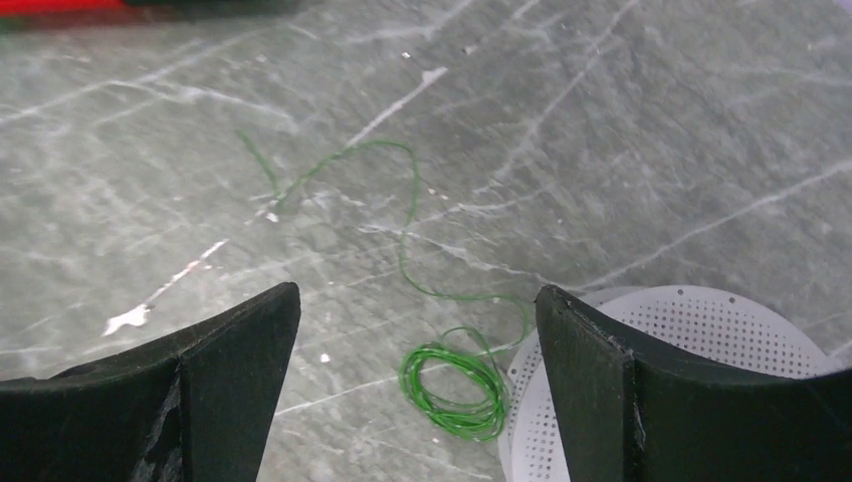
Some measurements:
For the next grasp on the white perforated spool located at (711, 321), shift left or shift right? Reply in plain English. With respect to the fingers, the white perforated spool located at (711, 321) is located on the right.
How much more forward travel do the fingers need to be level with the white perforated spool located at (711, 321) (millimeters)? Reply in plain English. The forward offset of the white perforated spool located at (711, 321) from the gripper's fingertips along the approach axis is 43 mm.
